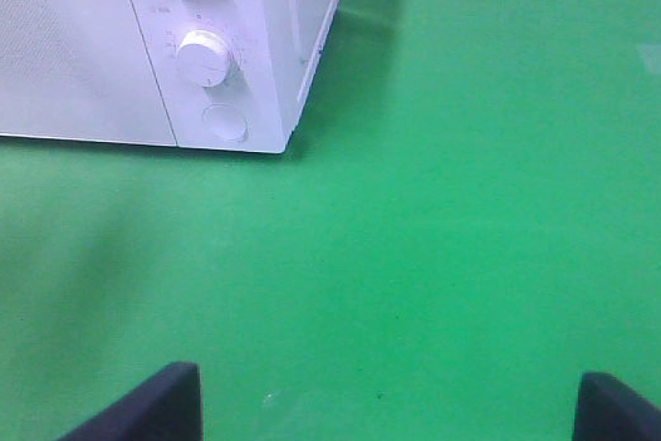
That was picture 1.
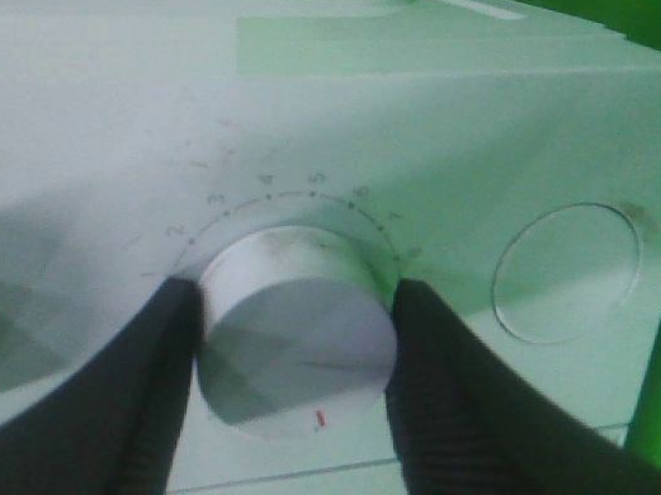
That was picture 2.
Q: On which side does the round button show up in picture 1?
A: Left
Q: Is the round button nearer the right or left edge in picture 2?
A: Right
